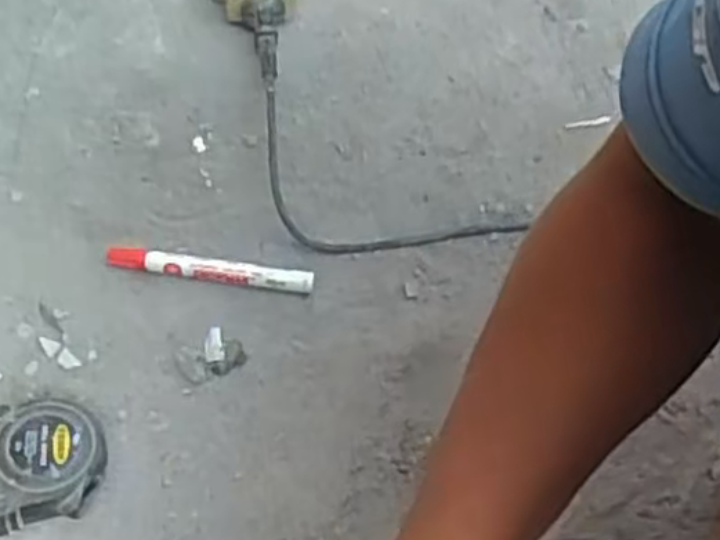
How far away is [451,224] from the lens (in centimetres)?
76.8

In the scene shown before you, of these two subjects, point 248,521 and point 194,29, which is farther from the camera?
point 194,29

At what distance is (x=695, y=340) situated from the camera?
41.5cm

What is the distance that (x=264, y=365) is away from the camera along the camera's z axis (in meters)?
0.687

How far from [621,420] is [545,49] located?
0.518m

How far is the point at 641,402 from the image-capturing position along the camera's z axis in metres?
0.412

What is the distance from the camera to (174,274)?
709 mm

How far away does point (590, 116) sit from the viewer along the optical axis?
0.836 meters

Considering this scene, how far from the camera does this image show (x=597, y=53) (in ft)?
2.833

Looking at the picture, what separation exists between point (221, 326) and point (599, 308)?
0.361m

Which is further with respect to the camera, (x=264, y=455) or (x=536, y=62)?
(x=536, y=62)

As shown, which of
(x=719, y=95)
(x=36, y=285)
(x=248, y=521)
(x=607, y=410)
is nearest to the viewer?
(x=719, y=95)

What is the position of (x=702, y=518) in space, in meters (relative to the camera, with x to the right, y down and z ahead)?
(0.223, 0.163, 0.664)

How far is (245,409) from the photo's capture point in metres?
0.669

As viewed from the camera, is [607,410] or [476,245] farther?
[476,245]

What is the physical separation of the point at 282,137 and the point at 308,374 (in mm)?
204

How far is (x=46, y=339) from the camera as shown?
673mm

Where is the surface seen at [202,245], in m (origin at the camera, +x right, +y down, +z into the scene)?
(-0.117, -0.019, 0.733)

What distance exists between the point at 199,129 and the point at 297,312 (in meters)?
0.178

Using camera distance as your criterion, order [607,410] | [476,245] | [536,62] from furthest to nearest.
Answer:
1. [536,62]
2. [476,245]
3. [607,410]

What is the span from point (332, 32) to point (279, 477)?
38.7 cm

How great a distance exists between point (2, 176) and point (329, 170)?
0.249 metres

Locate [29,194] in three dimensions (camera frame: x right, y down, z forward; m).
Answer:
(-0.248, -0.057, 0.734)
